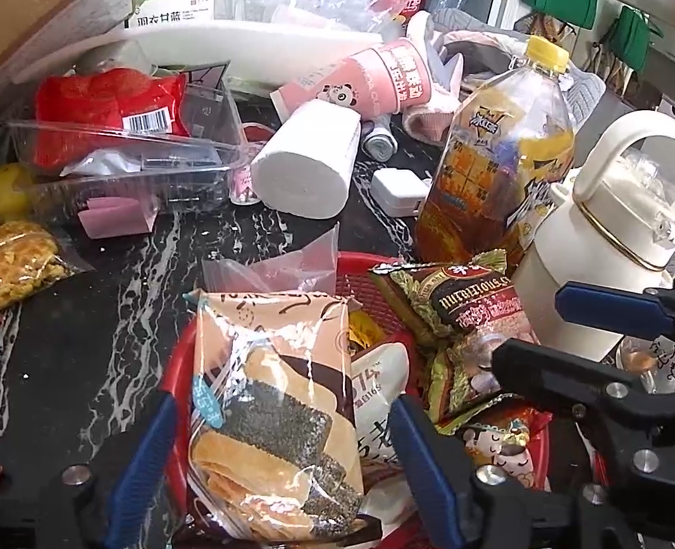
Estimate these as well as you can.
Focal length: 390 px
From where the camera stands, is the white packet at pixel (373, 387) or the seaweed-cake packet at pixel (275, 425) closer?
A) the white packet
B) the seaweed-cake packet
B
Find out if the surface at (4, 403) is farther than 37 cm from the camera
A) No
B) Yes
A
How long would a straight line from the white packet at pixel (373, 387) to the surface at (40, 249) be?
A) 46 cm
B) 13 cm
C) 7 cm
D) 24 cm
D
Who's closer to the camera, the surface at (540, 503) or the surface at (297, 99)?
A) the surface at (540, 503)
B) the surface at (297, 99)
A
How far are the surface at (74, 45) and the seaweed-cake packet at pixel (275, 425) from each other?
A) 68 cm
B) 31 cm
B
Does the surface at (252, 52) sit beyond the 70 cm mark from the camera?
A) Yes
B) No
B
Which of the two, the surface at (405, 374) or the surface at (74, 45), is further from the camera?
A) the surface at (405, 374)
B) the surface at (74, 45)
B
